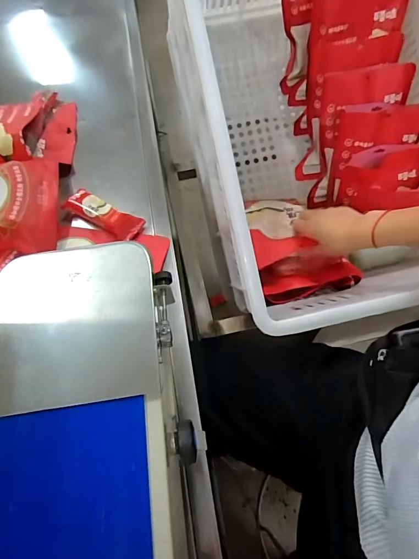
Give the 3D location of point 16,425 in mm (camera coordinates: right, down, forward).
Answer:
(-152, 114, 284)

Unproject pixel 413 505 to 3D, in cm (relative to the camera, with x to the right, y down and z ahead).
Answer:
(14.3, 15.9, 25.4)

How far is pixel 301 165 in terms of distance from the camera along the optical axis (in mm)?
827

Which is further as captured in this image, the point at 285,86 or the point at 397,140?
the point at 285,86

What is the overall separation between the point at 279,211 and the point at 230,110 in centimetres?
27.8

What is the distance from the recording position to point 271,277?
0.614 meters

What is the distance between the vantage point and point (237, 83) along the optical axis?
31.93 inches

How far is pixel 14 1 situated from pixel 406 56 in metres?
1.295

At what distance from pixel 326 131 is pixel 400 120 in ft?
0.429

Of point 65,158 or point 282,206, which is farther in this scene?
point 282,206

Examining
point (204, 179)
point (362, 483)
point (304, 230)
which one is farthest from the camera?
point (204, 179)

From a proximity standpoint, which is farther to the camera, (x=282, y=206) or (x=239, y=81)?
(x=239, y=81)

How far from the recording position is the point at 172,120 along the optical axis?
1.432m

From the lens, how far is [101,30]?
1.016 meters

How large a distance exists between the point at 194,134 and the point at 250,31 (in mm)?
295

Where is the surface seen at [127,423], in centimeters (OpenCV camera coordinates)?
(-6.5, 11.4, 28.6)

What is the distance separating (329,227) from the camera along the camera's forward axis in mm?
567

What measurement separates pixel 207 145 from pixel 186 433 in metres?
0.463

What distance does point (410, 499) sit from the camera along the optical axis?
0.256 meters

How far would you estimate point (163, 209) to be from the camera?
2.224ft

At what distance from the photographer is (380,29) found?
2.191 ft

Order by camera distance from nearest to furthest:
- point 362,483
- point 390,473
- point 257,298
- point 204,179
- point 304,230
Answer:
1. point 390,473
2. point 362,483
3. point 257,298
4. point 304,230
5. point 204,179

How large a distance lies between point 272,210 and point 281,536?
71.6cm
